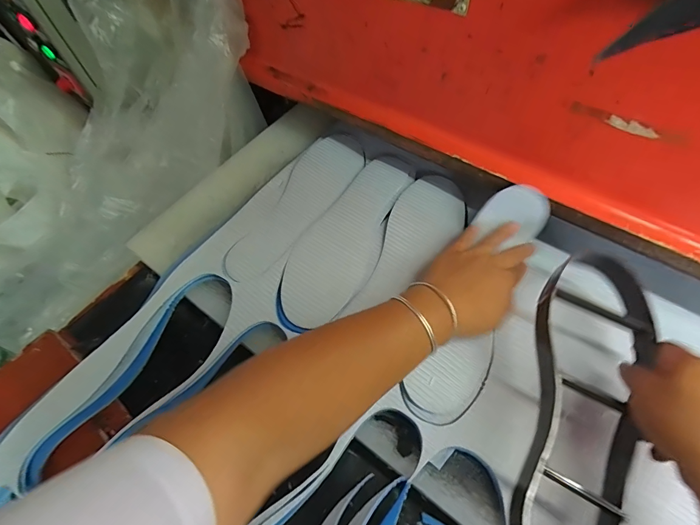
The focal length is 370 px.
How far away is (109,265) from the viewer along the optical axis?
554mm

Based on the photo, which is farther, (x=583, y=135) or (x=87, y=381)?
(x=87, y=381)

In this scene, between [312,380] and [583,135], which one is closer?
[312,380]

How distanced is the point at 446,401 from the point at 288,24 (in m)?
0.495

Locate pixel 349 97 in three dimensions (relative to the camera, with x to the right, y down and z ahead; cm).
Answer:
(-0.1, -22.7, 50.6)

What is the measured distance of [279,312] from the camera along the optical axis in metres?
0.432

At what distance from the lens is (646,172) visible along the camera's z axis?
34.3 centimetres

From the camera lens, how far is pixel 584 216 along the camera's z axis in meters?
0.392

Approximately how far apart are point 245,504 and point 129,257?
0.422m

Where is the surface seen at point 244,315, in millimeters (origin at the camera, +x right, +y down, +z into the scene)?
(-121, 61, 424)

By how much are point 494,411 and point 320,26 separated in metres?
0.487

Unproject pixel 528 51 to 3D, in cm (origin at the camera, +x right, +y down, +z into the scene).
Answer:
(16.1, -19.0, 33.2)

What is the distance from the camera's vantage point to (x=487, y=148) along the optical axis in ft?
1.369

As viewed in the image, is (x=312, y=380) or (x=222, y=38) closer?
(x=312, y=380)

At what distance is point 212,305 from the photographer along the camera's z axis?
0.446m

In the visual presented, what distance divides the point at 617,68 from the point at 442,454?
37.5 cm

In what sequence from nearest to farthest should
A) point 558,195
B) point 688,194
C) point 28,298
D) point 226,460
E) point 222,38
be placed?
1. point 226,460
2. point 688,194
3. point 558,195
4. point 222,38
5. point 28,298

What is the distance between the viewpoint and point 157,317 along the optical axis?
44.6cm

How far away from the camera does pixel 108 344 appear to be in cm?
42.2

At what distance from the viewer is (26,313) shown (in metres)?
0.571

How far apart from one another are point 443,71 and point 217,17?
11.84 inches

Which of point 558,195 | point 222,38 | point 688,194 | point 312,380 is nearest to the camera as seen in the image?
point 312,380

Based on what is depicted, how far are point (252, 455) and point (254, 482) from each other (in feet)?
0.076
